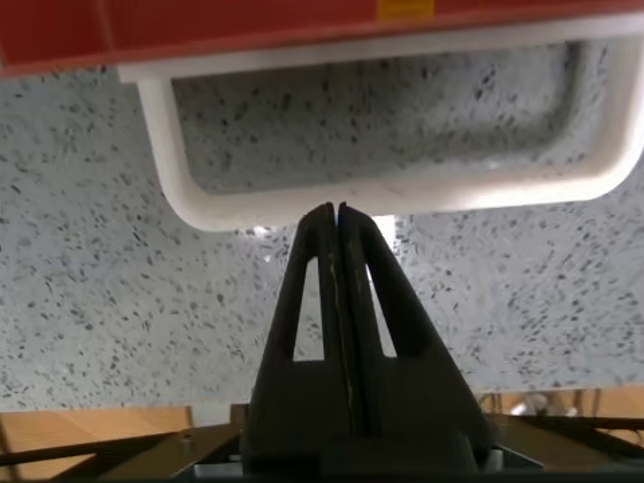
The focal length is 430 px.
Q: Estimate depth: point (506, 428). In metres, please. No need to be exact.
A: 0.31
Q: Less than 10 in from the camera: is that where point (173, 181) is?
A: yes
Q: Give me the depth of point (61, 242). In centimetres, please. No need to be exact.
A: 17
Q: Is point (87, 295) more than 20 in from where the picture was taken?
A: no
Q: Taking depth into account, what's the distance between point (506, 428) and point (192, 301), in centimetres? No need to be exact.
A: 25
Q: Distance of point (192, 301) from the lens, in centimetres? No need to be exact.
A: 18
